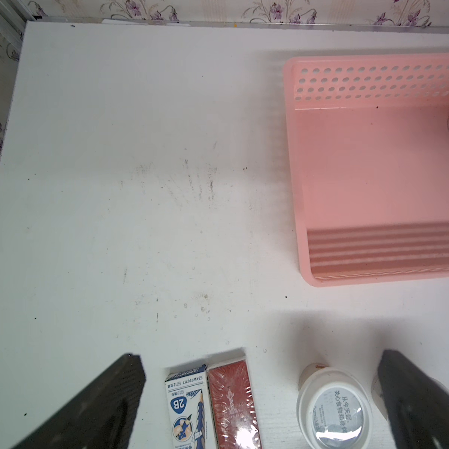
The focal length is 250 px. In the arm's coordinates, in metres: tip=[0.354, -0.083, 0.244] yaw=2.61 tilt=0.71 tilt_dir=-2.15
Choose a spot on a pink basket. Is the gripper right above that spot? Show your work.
Pink basket: at (394, 219)
Going straight down, the gripper lands at: (255, 309)
Offset right in the picture ≈ 0.194 m
Offset up in the picture ≈ 0.113 m
Picture right, in the arm's axes = (cos(yaw), sin(yaw)) = (cos(2.61), sin(2.61)) = (-0.862, 0.507)
Picture up, in the arm's axes = (-sin(yaw), cos(yaw)) = (-0.507, -0.862)
Move = offset right × picture right + offset up × picture up = 0.194 × (-0.862, 0.507) + 0.113 × (-0.507, -0.862) = (-0.225, 0.001) m
New position = tip + move = (0.354, -0.083) + (-0.225, 0.001) = (0.129, -0.082) m
Distance to move = √((-0.225)² + 0.001²) = 0.225 m
Lined up (within 0.02 m)? 0.225 ≥ 0.02, so no
